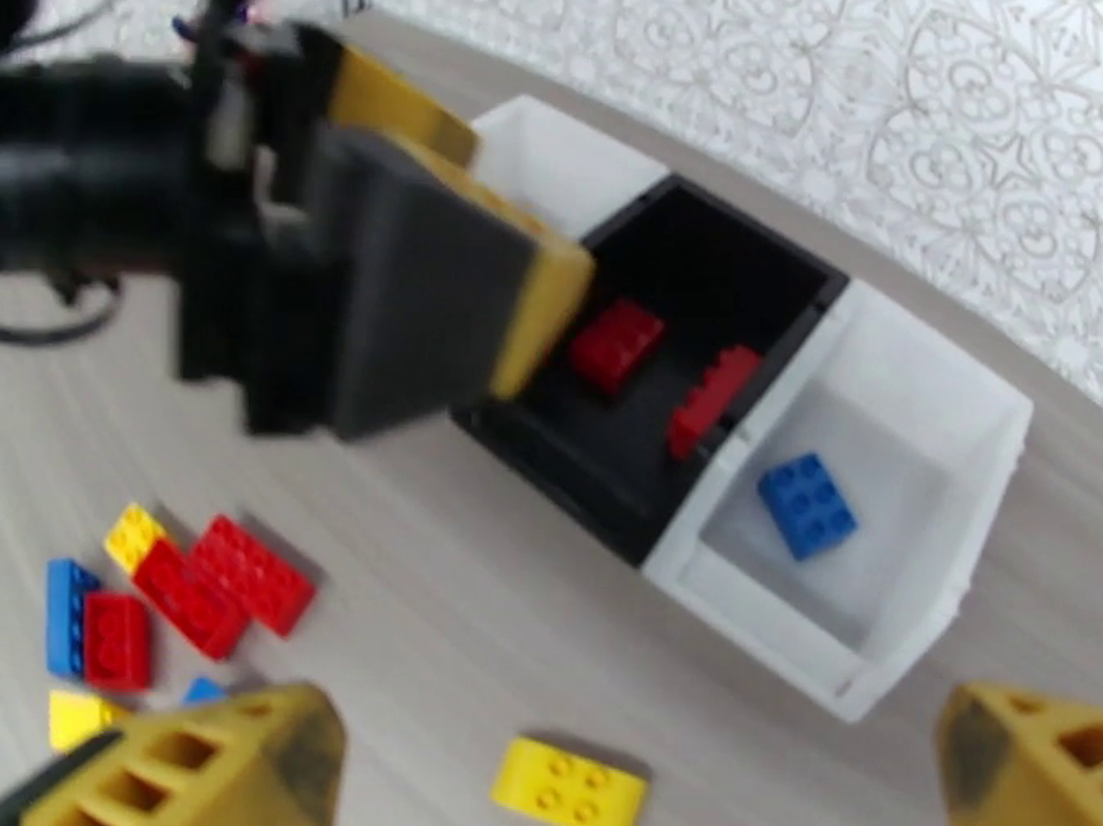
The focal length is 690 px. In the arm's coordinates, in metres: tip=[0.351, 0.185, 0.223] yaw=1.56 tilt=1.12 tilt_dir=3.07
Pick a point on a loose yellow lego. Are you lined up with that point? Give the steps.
Loose yellow lego: pixel (570, 790)
Going straight down, the gripper lands at: (597, 795)
Error right in the picture ≈ -0.011 m
Error up in the picture ≈ 0.001 m
Picture right, in the arm's axes = (cos(yaw), sin(yaw)) = (cos(1.56), sin(1.56)) = (0.011, 1.000)
Picture up, in the arm's axes = (-sin(yaw), cos(yaw)) = (-1.000, 0.011)
Move = error right * picture right + error up * picture up = -0.011 * (0.011, 1.000) + 0.001 * (-1.000, 0.011) = (-0.001, -0.011) m
New position = tip + move = (0.351, 0.185) + (-0.001, -0.011) = (0.350, 0.174) m
Length of the move = sqrt((-0.001)^2 + (-0.011)^2) = 0.011 m
Lined up (within 0.02 m)? 0.011 < 0.02, so yes
